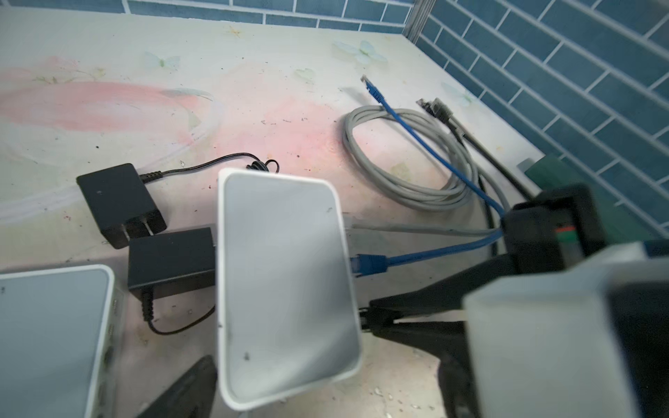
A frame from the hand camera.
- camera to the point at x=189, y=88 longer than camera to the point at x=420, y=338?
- Yes.
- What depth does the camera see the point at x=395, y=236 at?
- Roughly 9.9 in from the viewpoint.
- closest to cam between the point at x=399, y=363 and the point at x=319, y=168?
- That's the point at x=399, y=363.
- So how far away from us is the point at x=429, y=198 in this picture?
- That's 11.3 in.
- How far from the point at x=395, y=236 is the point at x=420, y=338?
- roughly 5.5 in
